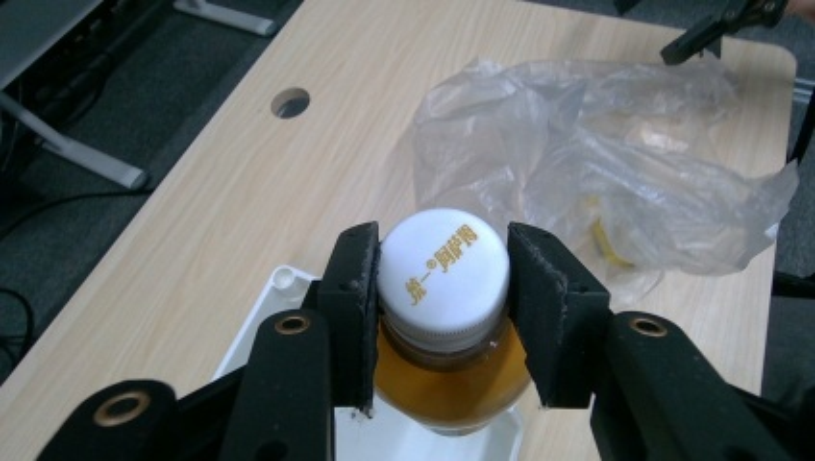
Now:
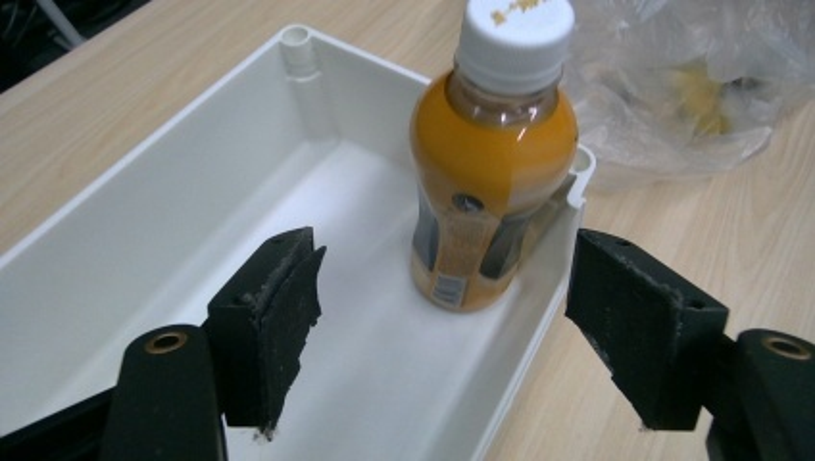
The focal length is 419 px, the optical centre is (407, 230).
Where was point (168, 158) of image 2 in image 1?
hidden
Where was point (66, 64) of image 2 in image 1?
[103, 271]
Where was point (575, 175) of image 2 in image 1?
hidden
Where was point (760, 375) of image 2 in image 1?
on the gripper
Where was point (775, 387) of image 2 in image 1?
on the gripper
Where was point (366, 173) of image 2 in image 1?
hidden
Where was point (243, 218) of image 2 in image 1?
hidden
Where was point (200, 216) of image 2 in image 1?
hidden
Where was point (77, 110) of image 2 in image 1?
[121, 318]
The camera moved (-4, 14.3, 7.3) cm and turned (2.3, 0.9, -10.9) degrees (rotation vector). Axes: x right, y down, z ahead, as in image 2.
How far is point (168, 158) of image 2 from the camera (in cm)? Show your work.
Same point in image 1: hidden, so can't triangulate
Estimated depth ≈ 21.7 cm
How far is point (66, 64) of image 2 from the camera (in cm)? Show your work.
Same point in image 1: (103, 271)
Lens distortion: small
Corrected for the turn = (103, 271) rotated by (-2.3, -0.9, 10.9) degrees = (88, 229)
Shift in y = 229 − 64 = 165 px
Pixels from centre = 229 − 230 = -1 px
Depth = (focal length × move down − pixels from centre × move ahead) ÷ shift = (419 × 14.3 − (-1) × 7.3) ÷ 165 = (5991.7 − (-7.3)) ÷ 165 = 5999 ÷ 165 = 36.4 cm
